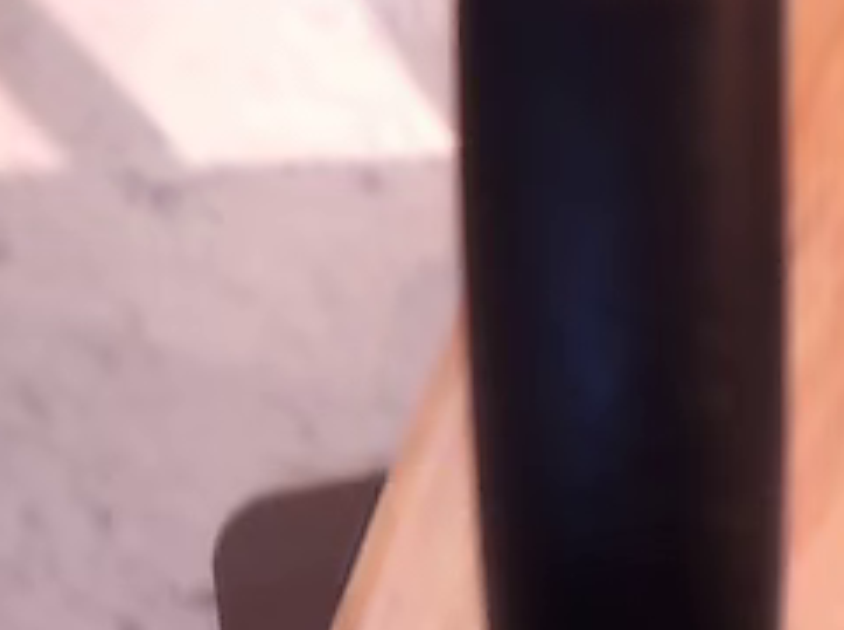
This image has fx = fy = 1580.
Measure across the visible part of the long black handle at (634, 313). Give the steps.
Real span ~ 1.6 cm
Edges: (471, 313), (782, 313)
Span in the image = 782 - 471 = 311 px
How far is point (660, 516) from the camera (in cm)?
7.9
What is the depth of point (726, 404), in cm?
7.8
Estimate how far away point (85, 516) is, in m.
0.355
